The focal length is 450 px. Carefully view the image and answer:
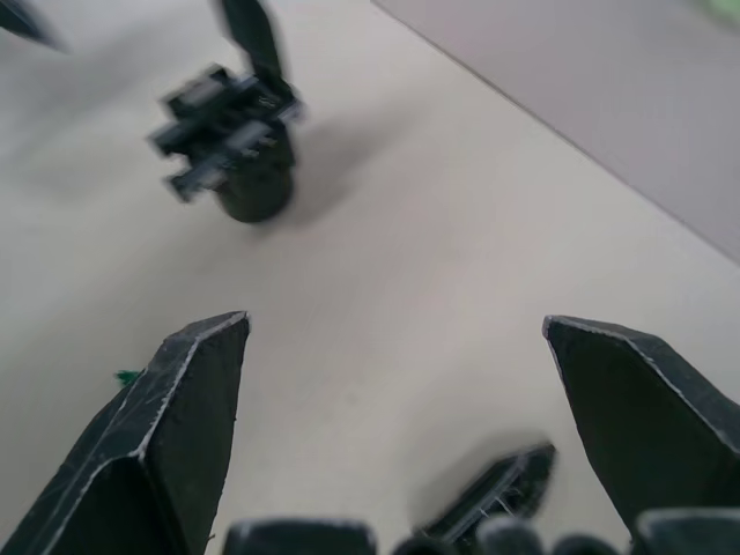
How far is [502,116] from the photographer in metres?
0.282

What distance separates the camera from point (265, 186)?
24.7 centimetres

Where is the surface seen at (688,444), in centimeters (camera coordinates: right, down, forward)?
(4.4, 2.3, 6.2)

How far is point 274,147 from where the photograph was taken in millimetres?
235

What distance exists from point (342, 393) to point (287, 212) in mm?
110

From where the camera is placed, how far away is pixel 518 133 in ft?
0.907

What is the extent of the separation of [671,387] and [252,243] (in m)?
0.226

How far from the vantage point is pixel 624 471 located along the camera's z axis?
75 millimetres

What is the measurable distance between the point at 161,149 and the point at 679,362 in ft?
0.732

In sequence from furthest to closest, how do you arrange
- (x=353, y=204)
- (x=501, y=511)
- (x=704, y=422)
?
(x=353, y=204) → (x=501, y=511) → (x=704, y=422)

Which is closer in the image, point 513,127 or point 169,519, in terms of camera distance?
point 169,519

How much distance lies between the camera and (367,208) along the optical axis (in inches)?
10.25

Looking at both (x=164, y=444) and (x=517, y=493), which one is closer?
(x=164, y=444)

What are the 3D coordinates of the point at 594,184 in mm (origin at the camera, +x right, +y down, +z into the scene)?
(130, -54, 261)

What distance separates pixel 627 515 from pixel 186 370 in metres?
0.075

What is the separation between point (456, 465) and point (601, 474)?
0.130 meters

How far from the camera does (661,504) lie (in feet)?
0.220

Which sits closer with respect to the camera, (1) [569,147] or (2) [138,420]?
(2) [138,420]

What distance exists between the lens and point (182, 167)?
27.7cm

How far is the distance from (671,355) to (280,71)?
0.686 feet

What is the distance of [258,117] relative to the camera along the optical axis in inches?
8.94

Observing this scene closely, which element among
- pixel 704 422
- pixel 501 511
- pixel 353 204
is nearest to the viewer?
pixel 704 422

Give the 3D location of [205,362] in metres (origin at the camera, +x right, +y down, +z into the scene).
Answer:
(-0.027, 0.014, 0.075)
